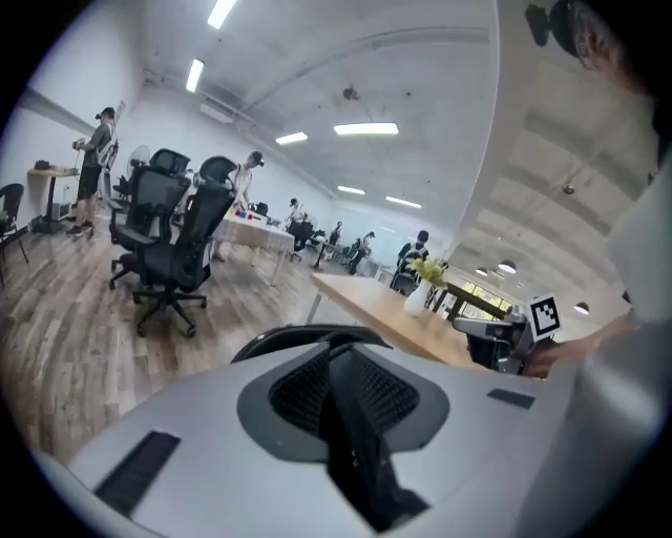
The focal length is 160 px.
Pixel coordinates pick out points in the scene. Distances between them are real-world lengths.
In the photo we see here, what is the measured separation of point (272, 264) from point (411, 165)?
4.73 metres

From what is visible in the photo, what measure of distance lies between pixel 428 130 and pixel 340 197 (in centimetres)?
477.4

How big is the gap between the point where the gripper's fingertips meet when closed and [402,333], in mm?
532

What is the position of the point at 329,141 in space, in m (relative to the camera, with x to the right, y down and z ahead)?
(-0.327, -4.096, 4.361)

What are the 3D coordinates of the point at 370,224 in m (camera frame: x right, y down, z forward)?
(1.272, -1.772, 6.352)

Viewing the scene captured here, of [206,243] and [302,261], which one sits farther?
[302,261]

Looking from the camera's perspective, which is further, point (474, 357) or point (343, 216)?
point (343, 216)

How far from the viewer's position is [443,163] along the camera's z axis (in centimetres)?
325.4

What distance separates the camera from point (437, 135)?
97.10 inches

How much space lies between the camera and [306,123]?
144.92 inches

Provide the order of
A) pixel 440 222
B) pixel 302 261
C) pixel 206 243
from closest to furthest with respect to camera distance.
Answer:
pixel 206 243, pixel 302 261, pixel 440 222

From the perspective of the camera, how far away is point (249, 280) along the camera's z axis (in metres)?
2.10

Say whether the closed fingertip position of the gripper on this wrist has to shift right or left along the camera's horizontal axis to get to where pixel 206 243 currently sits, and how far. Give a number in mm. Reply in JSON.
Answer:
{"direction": "left", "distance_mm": 882}

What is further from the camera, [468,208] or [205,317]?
[468,208]

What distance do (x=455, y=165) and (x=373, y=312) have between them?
15.258 ft

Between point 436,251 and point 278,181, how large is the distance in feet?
21.99

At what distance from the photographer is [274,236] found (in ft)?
6.17

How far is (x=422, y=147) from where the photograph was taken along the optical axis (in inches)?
121.95

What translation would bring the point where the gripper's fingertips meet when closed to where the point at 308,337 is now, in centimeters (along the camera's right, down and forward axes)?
(-6.8, 8.4, 18.1)

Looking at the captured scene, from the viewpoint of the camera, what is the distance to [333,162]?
5792 mm

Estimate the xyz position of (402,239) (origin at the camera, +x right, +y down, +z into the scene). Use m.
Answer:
(2.511, -1.120, 5.993)

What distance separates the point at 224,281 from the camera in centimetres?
174.4

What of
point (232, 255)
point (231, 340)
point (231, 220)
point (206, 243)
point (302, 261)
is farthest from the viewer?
point (302, 261)

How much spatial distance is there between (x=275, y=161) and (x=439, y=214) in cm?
646.9

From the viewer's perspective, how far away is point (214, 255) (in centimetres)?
219.1

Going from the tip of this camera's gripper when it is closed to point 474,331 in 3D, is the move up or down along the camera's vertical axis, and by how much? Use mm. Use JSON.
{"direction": "down", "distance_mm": 60}

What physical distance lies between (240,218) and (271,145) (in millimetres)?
4296
